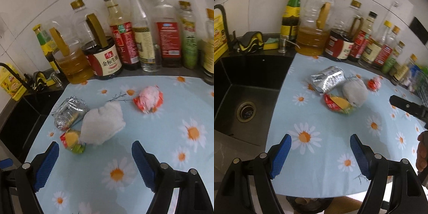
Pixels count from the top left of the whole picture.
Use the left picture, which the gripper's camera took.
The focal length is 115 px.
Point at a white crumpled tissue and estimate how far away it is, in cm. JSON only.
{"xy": [103, 124], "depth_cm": 20.9}
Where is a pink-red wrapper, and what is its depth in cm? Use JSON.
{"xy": [149, 98], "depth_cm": 19.4}
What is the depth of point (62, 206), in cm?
16.5
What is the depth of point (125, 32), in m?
0.232
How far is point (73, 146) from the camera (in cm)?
22.0
